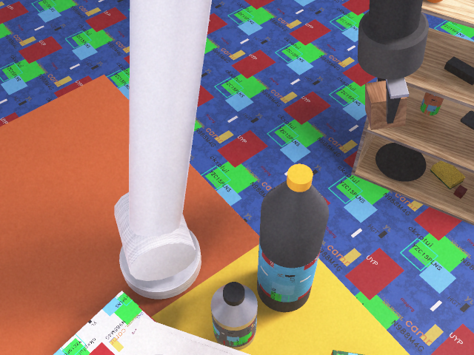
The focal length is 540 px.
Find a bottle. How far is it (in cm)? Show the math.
Position in the image: (234, 315)
Edges: (212, 316), (256, 316)
Span in pixels = 256 − 212 = 44 px
True span ≈ 6.2 cm
Distance = focal length × true span ÷ span in pixels = 540 × 6.2 ÷ 44 = 76.1 cm
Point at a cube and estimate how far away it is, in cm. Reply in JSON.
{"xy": [379, 107], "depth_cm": 75.5}
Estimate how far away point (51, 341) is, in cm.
83.4
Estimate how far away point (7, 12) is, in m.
2.771
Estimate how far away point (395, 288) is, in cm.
184.7
